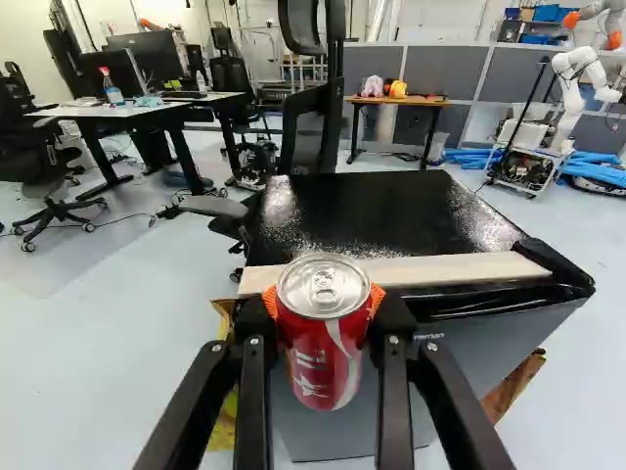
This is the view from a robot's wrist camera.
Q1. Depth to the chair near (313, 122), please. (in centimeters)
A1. 72.2cm

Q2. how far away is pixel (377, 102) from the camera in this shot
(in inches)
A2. 95.6in

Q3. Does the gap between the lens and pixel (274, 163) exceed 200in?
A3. no

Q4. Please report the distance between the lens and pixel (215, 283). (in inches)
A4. 53.3in

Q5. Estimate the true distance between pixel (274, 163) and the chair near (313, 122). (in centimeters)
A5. 175.9cm

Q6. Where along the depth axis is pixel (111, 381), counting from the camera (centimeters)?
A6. 93.2cm

